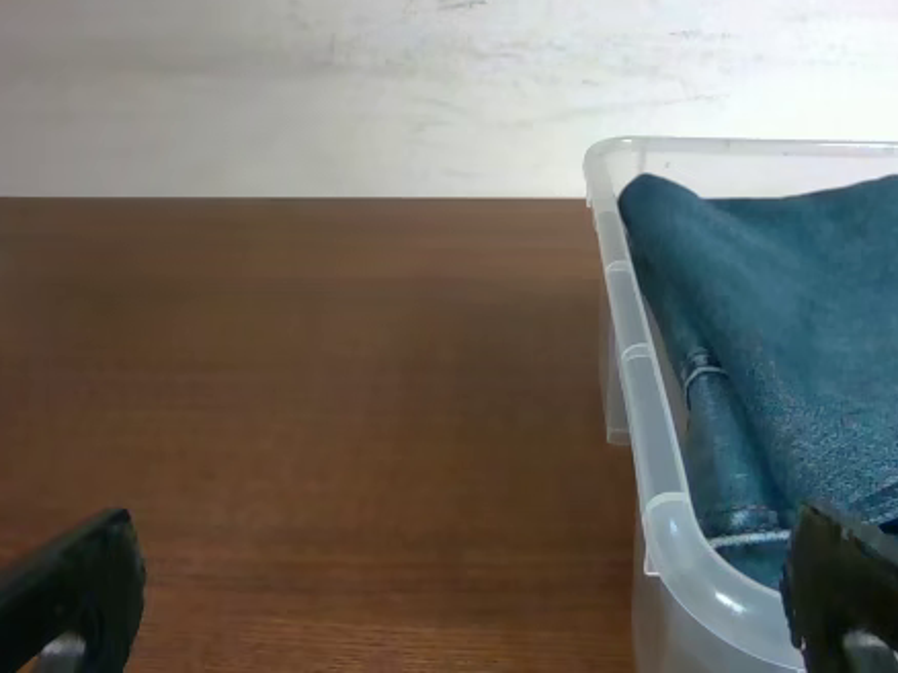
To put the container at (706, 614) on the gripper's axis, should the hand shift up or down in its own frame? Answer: down
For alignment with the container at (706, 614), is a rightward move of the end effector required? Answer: Yep.
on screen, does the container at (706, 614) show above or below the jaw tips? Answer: Below.
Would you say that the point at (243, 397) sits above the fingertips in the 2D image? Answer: Yep.
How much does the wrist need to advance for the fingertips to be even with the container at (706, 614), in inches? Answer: 0.8
